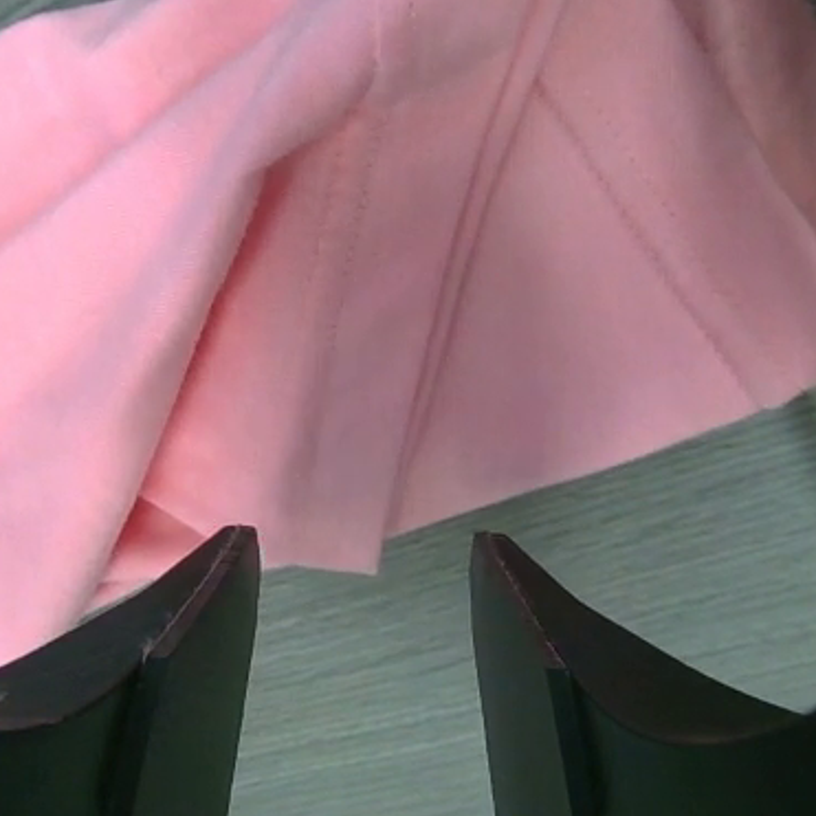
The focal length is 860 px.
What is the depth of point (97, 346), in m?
0.172
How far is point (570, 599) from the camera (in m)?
0.108
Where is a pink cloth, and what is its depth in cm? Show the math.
Position in the image: (355, 234)
Edge pixels: (108, 4), (337, 568)
Span in pixels = √((337 - 108)² + (568 - 4)²) = 609 px
True span ≈ 12.2 cm
Distance = focal length · true span / span in pixels = 860 · 12.2 / 609 = 17.2 cm
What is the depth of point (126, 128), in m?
0.171
